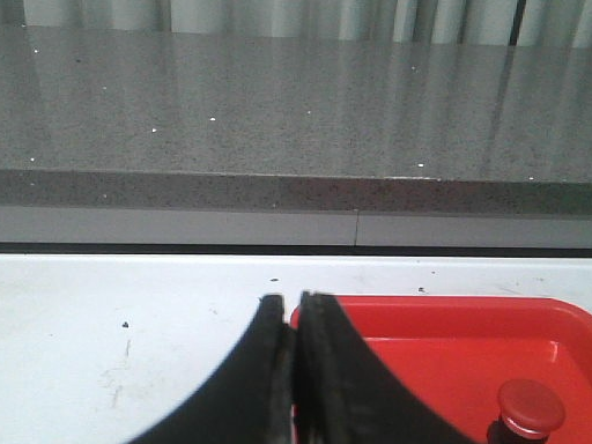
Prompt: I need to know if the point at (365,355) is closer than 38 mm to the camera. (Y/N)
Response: N

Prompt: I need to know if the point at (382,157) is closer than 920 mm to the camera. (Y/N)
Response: Y

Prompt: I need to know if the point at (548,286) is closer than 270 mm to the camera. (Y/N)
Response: N

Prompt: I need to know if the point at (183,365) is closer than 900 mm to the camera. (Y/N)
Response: Y

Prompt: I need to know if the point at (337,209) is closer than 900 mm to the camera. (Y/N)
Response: Y

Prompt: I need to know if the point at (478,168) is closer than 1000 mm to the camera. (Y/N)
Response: Y

